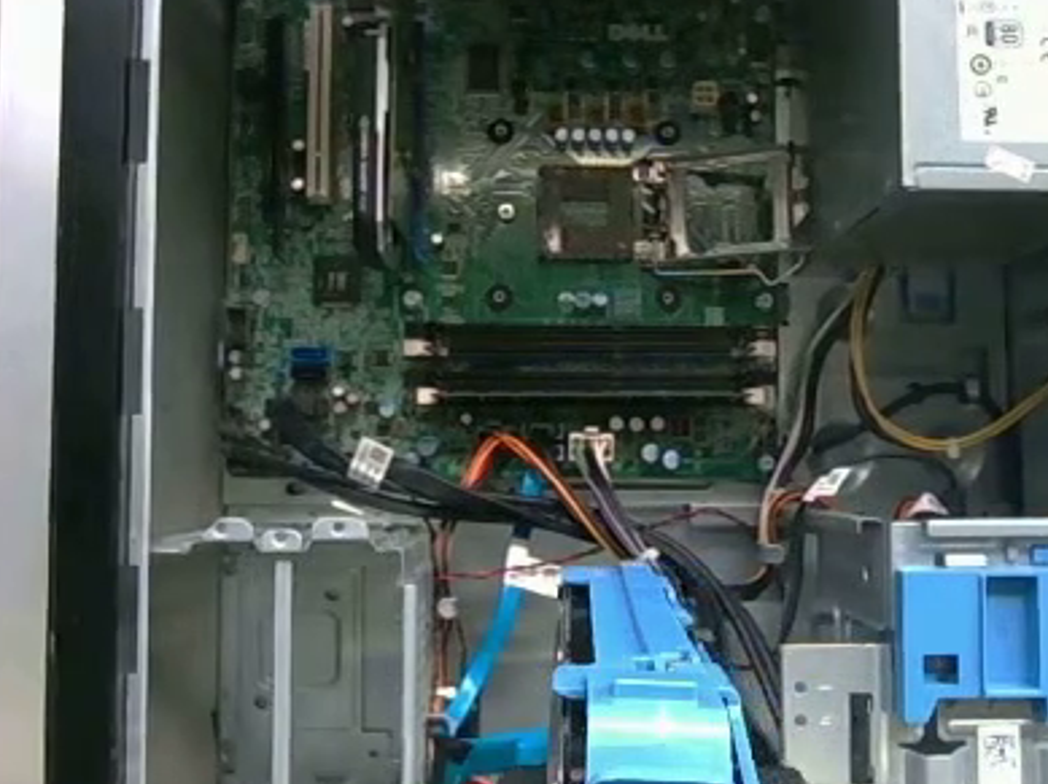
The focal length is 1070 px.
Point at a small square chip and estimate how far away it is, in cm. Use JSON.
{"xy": [588, 211], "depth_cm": 47.6}
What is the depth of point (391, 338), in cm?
47.0
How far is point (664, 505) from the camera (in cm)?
47.5
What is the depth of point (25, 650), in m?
0.478
